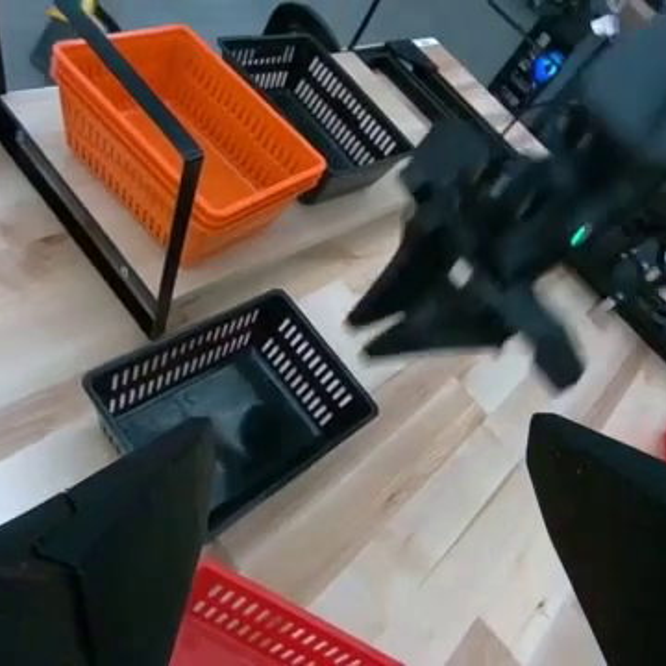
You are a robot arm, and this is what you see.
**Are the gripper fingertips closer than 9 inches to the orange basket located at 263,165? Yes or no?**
no

